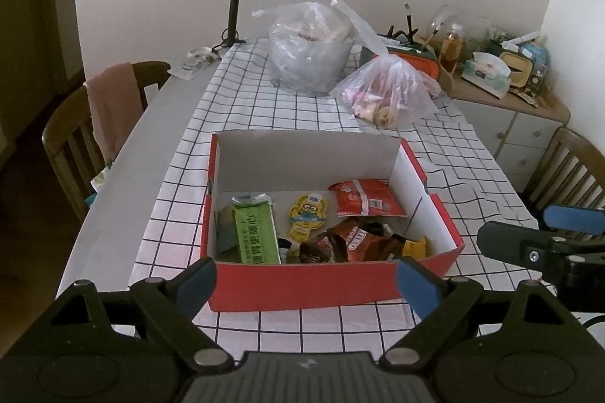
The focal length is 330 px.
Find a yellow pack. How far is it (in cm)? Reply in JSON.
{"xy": [307, 215], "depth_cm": 46.0}
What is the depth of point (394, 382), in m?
0.051
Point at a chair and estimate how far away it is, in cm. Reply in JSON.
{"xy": [69, 119], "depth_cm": 60.6}
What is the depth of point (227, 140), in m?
0.429
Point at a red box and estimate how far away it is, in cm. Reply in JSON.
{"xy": [311, 285], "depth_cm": 31.5}
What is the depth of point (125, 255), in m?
0.378
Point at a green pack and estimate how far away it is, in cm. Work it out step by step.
Pixel: (255, 237)
Endpoints: (236, 233), (275, 227)
Size in the image = sqrt((275 - 236)^2 + (233 - 227)^2) = 39 px
Physical size ≈ 4.4 cm
Distance = focal length * physical size / size in the image = 330 * 4.4 / 39 = 37.2 cm
